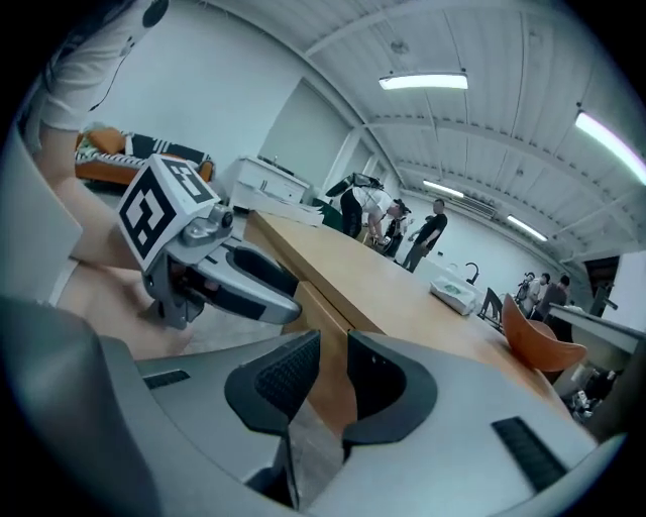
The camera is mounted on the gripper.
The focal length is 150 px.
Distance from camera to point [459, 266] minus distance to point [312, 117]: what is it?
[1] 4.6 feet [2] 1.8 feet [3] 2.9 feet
1
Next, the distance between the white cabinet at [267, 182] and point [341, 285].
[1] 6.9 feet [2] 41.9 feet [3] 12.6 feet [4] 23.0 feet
1
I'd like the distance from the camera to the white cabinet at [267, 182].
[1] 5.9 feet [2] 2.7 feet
1
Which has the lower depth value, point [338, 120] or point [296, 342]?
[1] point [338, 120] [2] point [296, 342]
2
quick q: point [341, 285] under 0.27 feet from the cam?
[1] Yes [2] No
2
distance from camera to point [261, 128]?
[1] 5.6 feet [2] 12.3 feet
1
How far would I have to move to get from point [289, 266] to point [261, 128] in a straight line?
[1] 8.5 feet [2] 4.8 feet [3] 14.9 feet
1
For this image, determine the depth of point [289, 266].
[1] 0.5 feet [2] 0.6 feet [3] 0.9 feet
2
